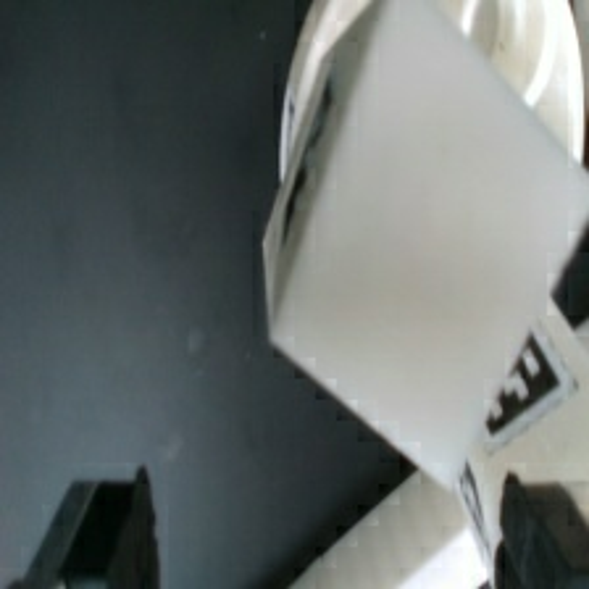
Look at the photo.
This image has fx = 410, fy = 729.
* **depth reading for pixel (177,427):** 181 mm.
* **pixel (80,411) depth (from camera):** 174 mm.
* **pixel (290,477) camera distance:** 192 mm.
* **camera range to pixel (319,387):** 184 mm.
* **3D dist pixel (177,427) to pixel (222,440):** 19 mm.
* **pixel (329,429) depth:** 189 mm.
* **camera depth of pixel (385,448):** 194 mm.
